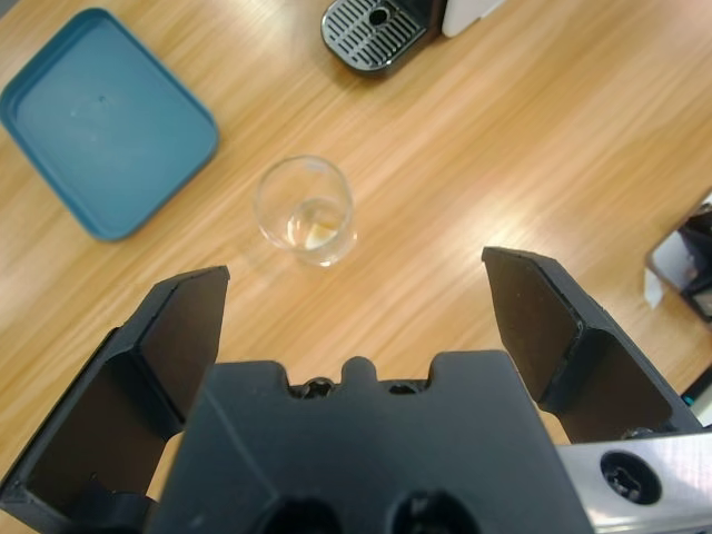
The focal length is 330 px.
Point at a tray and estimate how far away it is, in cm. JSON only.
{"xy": [104, 119], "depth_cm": 33.7}
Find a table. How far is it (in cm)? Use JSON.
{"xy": [533, 146], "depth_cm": 31.0}
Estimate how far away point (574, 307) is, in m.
0.077
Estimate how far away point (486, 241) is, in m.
0.306
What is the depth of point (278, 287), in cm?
31.6
